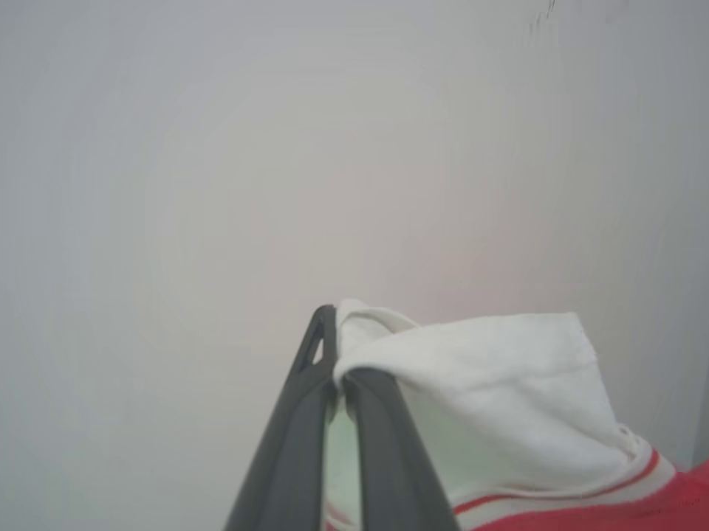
depth to pixel (463, 61): 359 millimeters.
distance between pixel (463, 61) and pixel (427, 206): 149 millimeters.
sensor-to-pixel (2, 285) distance: 340 millimeters.
